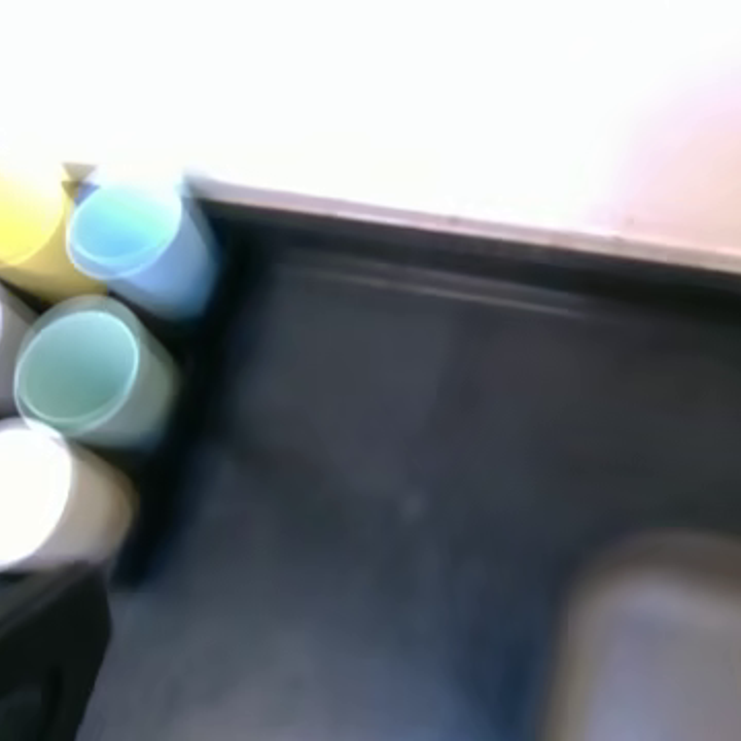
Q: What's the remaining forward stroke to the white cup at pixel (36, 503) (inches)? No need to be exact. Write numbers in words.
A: eight inches
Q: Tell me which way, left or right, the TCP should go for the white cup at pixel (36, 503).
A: left
